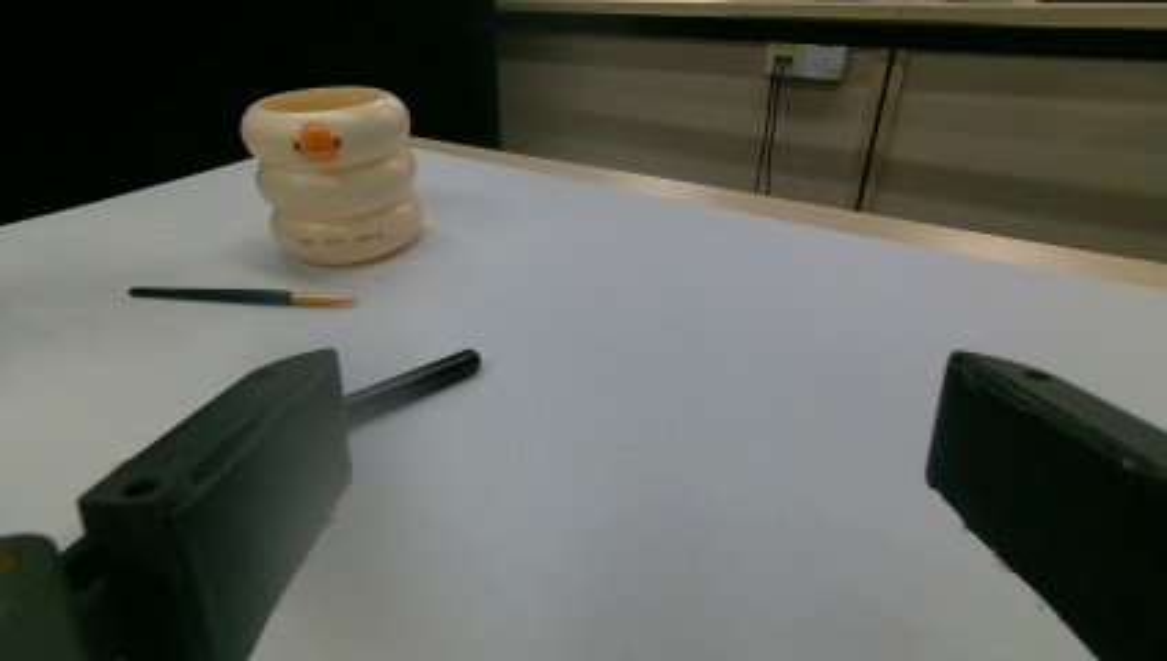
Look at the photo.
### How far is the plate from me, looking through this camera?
not in view

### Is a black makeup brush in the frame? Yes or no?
yes

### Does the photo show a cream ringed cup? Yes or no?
yes

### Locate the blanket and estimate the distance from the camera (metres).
not found

